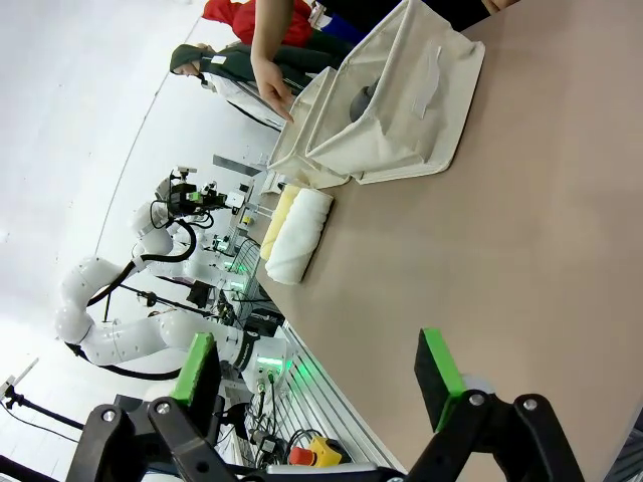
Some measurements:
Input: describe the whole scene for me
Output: A gripper with green-tipped fingers is over a brown tabletop holding two off-white fabric bins and a white and a yellow rolled towel. A person's hand reaches toward the bins, and other people are in the background. A white robot arm stands beside the table, with cables and an emergency stop button near its base.
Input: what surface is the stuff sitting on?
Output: It's on a plain brown tabletop.
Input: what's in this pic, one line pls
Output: A sideways wrist-camera view of a workspace with fabric bins, rolled towels, a white robot arm and some people around the table.
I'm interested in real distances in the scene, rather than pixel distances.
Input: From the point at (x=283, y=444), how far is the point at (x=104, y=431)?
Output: 0.95 metres.
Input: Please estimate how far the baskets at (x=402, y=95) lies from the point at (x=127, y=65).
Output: 4.98 metres.
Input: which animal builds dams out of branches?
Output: The beaver
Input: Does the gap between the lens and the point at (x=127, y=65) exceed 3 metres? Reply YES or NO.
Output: YES.
